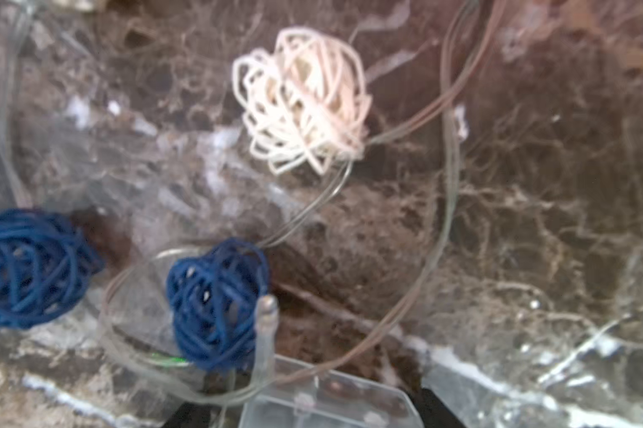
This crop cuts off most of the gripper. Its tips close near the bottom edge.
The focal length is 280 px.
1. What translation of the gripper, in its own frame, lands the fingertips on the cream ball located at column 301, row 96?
Left by 0.2 centimeters; up by 8.7 centimeters; forward by 2.4 centimeters.
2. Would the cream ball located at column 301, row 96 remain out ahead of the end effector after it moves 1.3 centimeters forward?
Yes.
